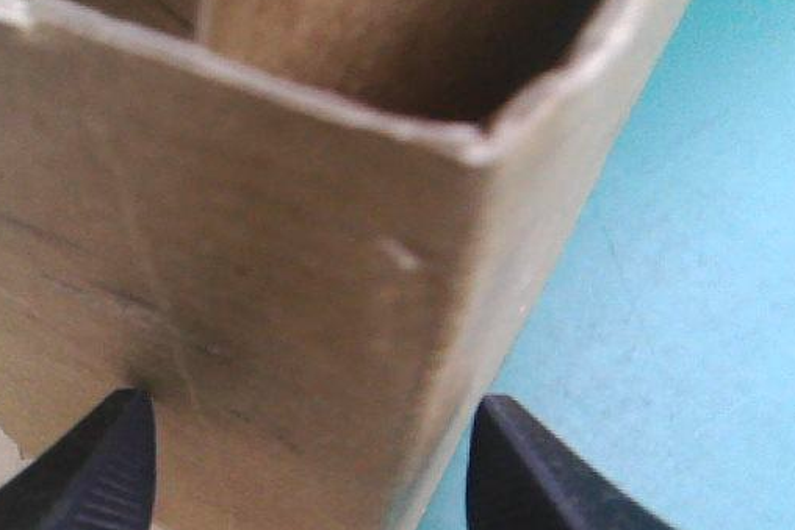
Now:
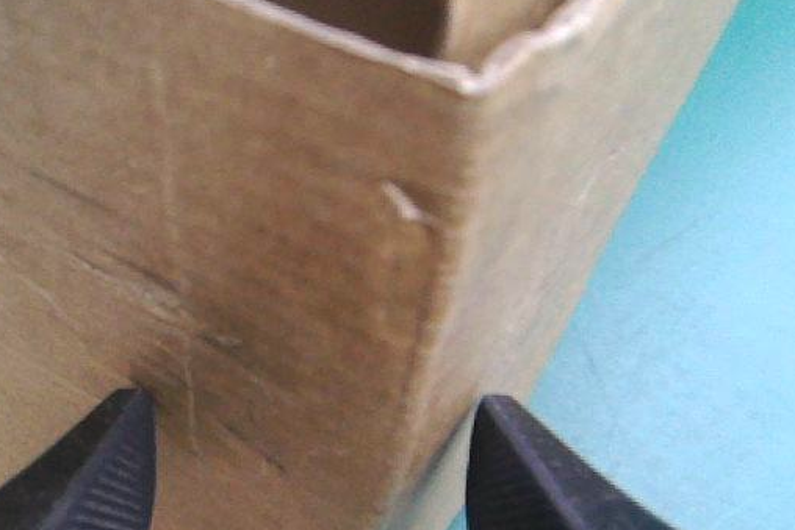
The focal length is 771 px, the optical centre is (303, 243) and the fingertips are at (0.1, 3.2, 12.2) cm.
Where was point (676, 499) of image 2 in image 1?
[691, 386]
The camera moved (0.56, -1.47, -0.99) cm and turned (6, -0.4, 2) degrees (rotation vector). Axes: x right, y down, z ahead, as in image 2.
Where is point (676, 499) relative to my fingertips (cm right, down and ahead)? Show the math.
Same point in image 1: (691, 386)
Lens distortion: small
Without the rotation = (691, 386) rotated by (-6, 0.4, -2) degrees = (714, 458)
Parallax in y = 458 - 499 = -41 px
Pixels from centre = 458 - 243 = 215 px
Depth = (focal length * move down - pixels from centre * move ahead) / parallax = (771 * (-1.47) - 215 * (-0.99)) / (-41) = (-1133.37 - (-212.85)) / (-41) = -920.52 / (-41) = 22.5 cm
Right of the camera = (x - centre x) * depth / focal length = (676 - 303) * 22.5 / 771 = 10.9 cm
Down from the camera = (y - centre y) * depth / focal length = (499 - 243) * 22.5 / 771 = 7.5 cm
From the fingertips = (right, down, depth) - fingertips = (10.9, 7.5, 22.5) - (0.1, 3.2, 12.2) = (10.8, 4.3, 10.3) cm
Would the fingertips close on that exact spot? no
